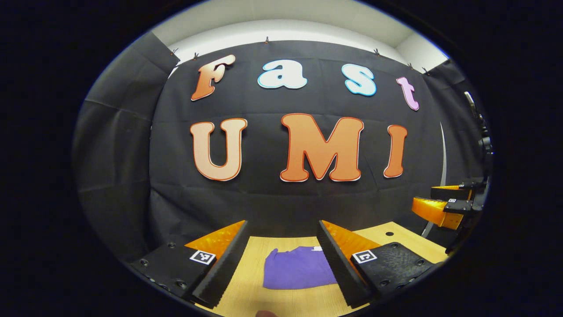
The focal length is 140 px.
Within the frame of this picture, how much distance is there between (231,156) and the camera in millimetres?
620

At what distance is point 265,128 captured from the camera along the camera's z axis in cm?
60.3

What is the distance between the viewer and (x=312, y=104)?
588mm

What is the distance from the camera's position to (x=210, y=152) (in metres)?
0.63

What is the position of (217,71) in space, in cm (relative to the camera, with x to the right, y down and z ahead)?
(-38.5, -61.5, 60.8)

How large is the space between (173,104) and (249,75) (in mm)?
526

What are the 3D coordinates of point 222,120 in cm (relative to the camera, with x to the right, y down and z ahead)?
(-28.6, -22.6, 61.6)

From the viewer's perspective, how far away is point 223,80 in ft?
2.00

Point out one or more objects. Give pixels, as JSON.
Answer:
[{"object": "purple garment", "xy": [297, 268]}, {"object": "light wooden table", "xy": [246, 281]}]

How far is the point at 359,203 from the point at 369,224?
0.23 meters

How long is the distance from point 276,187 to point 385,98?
0.83 m

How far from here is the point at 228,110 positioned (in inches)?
24.11

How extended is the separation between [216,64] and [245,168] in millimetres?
768

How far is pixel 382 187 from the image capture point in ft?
2.05

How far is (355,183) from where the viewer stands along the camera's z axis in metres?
0.62
